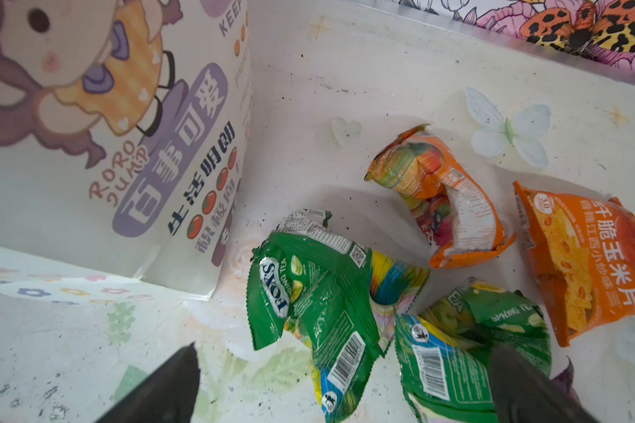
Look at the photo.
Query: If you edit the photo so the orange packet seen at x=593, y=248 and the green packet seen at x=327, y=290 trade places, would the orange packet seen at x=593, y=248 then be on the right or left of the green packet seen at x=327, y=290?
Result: left
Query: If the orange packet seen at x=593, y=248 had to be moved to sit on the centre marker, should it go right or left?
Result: left
